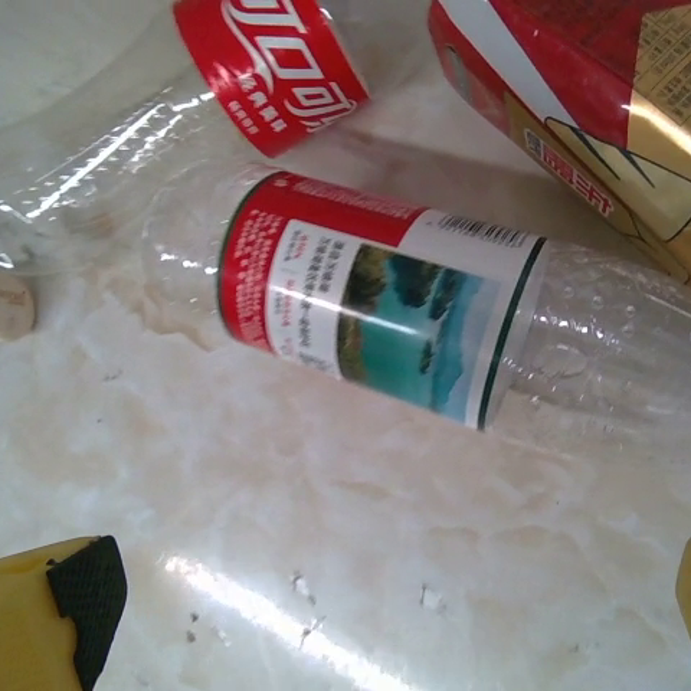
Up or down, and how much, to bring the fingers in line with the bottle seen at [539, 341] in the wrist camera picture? up 0.4 inches
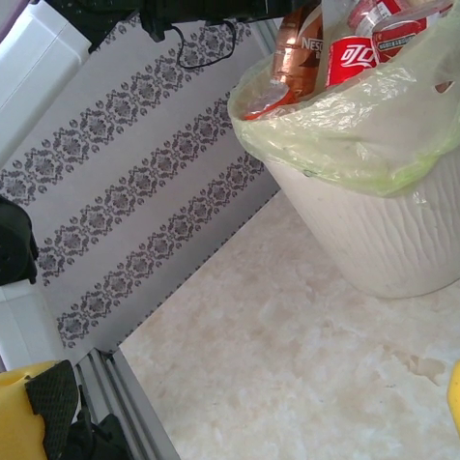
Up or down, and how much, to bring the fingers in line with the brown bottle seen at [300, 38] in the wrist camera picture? up 3.4 inches
